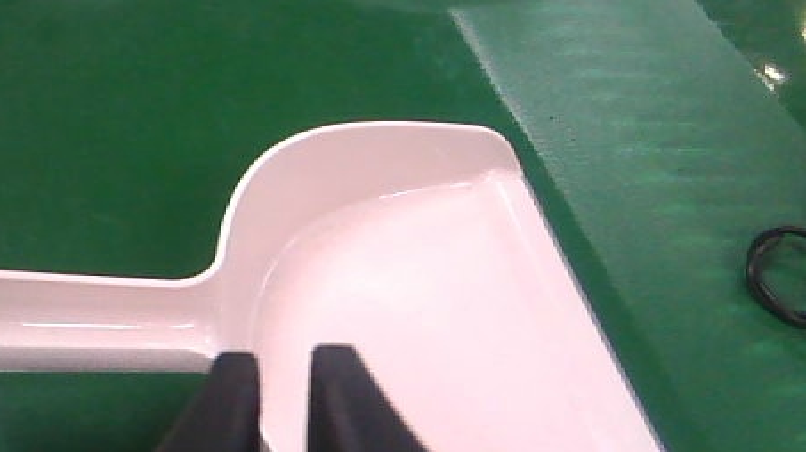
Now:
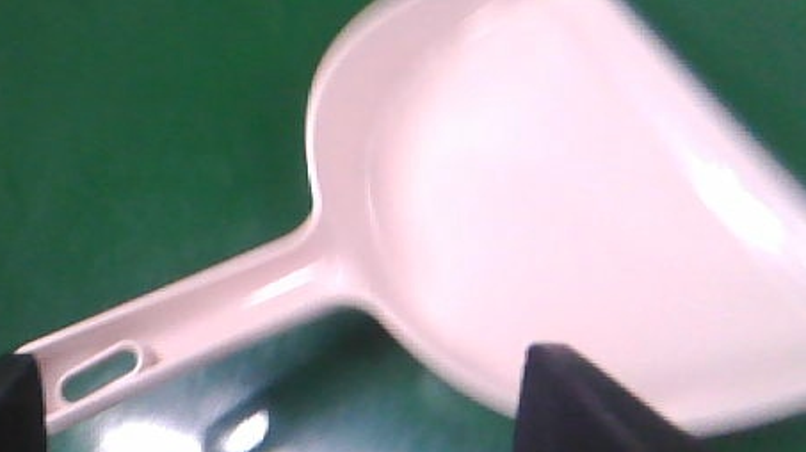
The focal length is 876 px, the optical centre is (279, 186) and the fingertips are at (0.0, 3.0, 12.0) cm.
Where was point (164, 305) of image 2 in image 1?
[20, 286]
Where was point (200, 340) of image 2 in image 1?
[38, 339]
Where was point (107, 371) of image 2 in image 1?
out of view
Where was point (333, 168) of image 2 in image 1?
[248, 234]
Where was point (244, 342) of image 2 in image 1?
[84, 361]
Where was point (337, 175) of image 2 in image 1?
[249, 242]
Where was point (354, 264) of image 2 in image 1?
[224, 338]
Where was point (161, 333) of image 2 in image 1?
[1, 314]
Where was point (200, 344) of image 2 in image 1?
[36, 342]
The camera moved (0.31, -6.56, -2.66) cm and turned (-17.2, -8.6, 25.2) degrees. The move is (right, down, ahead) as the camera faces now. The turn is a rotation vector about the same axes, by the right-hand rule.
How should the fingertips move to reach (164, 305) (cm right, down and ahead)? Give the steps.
Same point in image 1: (20, 286)
Lens distortion: small
With the camera's turn undone = (20, 286) rotated by (17.2, 8.6, -25.2) degrees = (164, 100)
Parallax in y = 100 − 305 = -205 px
Pixels from centre = 100 − 186 = -86 px
Depth = (focal length × move down − pixels from centre × move ahead) ÷ parallax = (876 × (-6.56) − (-86) × (-2.66)) ÷ (-205) = (-5746.56 − 228.76) ÷ (-205) = -5975.32 ÷ (-205) = 29.1 cm
Right of the camera = (x − centre x) × depth ÷ focal length = (164 − 279) × 29.1 ÷ 876 = -3.8 cm
Down from the camera = (y − centre y) × depth ÷ focal length = (305 − 186) × 29.1 ÷ 876 = 4.0 cm
Offset = (right, down, depth) − fingertips = (-3.8, 4.0, 29.1) − (0.0, 3.0, 12.0) = (-3.8, 1.0, 17.1) cm
Between the fingers? no
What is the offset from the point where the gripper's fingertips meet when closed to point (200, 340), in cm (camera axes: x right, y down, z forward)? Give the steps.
Same point in image 1: (38, 339)
Lens distortion: small
With the camera's turn undone = (38, 339) rotated by (17.2, 8.6, -25.2) degrees = (203, 138)
Parallax in y = 138 − 340 = -202 px
Pixels from centre = 138 − 186 = -48 px
Depth = (focal length × move down − pixels from centre × move ahead) ÷ parallax = (876 × (-6.56) − (-48) × (-2.66)) ÷ (-202) = (-5746.56 − 127.68) ÷ (-202) = -5874.24 ÷ (-202) = 29.1 cm
Right of the camera = (x − centre x) × depth ÷ focal length = (200 − 279) × 29.1 ÷ 876 = -2.6 cm
Down from the camera = (y − centre y) × depth ÷ focal length = (340 − 186) × 29.1 ÷ 876 = 5.1 cm
Offset = (right, down, depth) − fingertips = (-2.6, 5.1, 29.1) − (0.0, 3.0, 12.0) = (-2.6, 2.1, 17.1) cm
Between the fingers? no
